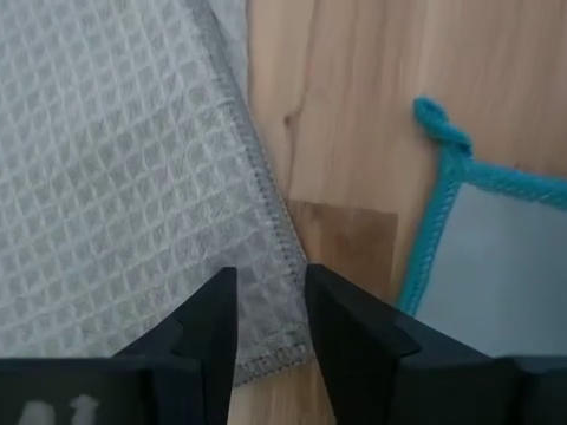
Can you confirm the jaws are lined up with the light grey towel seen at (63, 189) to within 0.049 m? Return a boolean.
false
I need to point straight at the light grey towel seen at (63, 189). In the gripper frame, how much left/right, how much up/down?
0.067 m left / 0.020 m up
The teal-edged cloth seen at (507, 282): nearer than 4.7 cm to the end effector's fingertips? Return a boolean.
false
